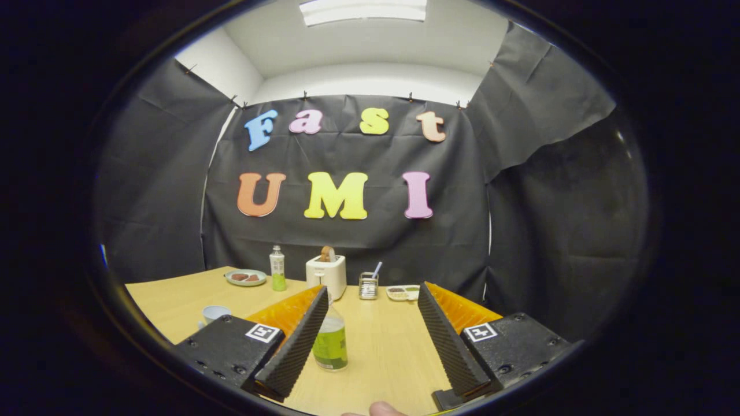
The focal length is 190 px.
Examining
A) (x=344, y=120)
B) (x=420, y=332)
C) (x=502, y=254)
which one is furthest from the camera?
(x=344, y=120)

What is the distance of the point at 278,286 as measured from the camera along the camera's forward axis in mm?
596

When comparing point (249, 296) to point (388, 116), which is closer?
point (249, 296)

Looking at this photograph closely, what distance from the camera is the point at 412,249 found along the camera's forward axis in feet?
3.008

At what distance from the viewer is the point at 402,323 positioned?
0.427 m

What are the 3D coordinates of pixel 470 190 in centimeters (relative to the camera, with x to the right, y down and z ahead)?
(53.7, -13.3, 94.6)

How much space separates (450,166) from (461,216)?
0.337 meters

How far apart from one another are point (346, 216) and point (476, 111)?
45.77 inches

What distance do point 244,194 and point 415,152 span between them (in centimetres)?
103.9

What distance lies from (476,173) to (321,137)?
941mm

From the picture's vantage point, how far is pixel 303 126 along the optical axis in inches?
39.10

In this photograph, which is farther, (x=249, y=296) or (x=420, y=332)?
(x=249, y=296)

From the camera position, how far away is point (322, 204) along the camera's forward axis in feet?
3.061

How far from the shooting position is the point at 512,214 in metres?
0.730

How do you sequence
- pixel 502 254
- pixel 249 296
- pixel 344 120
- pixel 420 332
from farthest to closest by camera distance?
1. pixel 344 120
2. pixel 502 254
3. pixel 249 296
4. pixel 420 332

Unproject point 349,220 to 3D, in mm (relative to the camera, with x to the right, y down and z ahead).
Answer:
(-129, 50, 927)

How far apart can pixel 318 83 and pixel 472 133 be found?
1283 mm

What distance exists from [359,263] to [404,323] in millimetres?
498

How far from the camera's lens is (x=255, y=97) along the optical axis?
108.7cm

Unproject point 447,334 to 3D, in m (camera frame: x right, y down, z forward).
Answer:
(0.036, 0.070, 0.067)

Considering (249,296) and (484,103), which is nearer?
(249,296)

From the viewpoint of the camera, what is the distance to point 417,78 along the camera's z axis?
3.812 ft

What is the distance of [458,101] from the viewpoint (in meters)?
1.074
